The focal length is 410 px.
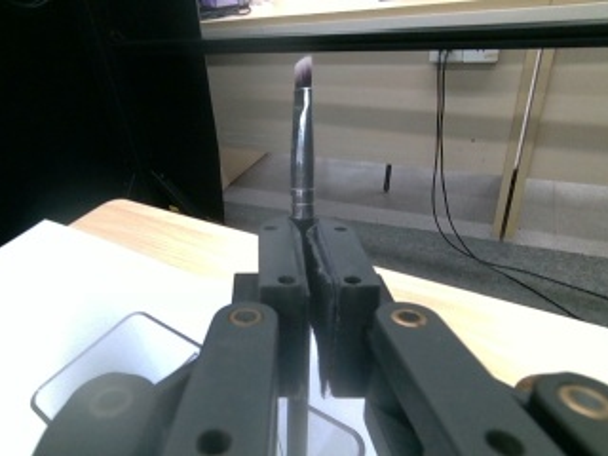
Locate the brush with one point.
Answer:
(301,143)

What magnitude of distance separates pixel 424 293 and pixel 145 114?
1.16 meters

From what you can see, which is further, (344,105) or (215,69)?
(215,69)

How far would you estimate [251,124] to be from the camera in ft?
5.25

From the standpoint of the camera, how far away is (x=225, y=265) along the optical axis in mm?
421

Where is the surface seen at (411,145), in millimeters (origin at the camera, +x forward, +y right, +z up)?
(1380, 345, 269)

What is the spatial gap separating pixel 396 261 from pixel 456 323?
1.14 m

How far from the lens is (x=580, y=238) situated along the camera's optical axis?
1451 mm

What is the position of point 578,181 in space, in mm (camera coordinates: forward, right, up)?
(1252, 780, 133)

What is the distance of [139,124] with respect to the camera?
1.29m

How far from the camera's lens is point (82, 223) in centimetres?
51.8

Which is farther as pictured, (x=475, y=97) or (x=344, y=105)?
(x=344, y=105)

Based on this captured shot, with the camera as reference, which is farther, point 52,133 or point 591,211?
point 591,211

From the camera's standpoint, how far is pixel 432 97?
4.154 ft

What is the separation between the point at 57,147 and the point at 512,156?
1.32 metres

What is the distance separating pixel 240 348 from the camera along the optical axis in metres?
0.06

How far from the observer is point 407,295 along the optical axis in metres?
0.36

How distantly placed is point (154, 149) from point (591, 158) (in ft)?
4.23
